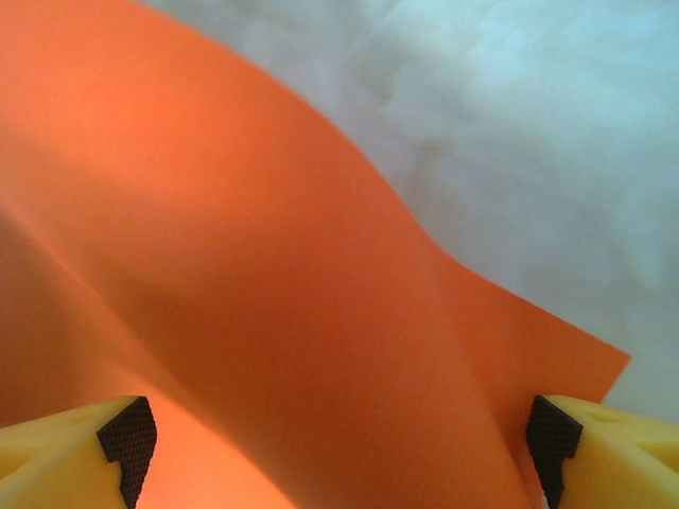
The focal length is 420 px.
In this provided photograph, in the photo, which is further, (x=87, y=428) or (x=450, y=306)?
(x=450, y=306)

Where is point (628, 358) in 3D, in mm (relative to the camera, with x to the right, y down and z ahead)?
(62, 22, 89)

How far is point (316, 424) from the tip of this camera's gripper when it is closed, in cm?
1.5

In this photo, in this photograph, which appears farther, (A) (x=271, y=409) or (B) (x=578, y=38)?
(A) (x=271, y=409)

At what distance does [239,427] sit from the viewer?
0.361 ft

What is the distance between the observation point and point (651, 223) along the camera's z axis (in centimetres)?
8.6

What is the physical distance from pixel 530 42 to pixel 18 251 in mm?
147

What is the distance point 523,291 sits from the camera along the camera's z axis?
9.3 cm

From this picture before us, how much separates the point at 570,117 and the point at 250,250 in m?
0.079

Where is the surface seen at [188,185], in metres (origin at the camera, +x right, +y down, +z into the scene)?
(-0.039, -0.019, 0.108)

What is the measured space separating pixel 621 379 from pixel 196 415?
104mm

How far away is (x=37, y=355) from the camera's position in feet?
0.409

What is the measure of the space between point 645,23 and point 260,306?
0.104 meters

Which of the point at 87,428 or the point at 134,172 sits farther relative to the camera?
the point at 134,172

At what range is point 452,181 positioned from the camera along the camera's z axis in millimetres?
95

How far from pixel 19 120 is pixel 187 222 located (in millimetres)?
56

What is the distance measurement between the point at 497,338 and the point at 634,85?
0.060 meters

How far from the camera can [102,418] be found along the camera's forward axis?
0.079 m

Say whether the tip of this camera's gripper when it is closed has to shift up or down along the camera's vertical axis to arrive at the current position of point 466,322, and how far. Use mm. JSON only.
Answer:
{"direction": "up", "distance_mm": 21}

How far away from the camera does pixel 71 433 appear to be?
73 millimetres

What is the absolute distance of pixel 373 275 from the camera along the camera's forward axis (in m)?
0.099

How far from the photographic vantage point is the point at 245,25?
103 millimetres

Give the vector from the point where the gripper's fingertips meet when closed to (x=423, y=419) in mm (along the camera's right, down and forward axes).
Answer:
(19, 3, 5)

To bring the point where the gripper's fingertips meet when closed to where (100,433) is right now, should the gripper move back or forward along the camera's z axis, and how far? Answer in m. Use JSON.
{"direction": "back", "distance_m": 0.018}

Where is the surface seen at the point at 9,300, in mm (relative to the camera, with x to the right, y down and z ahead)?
(-100, 13, 125)
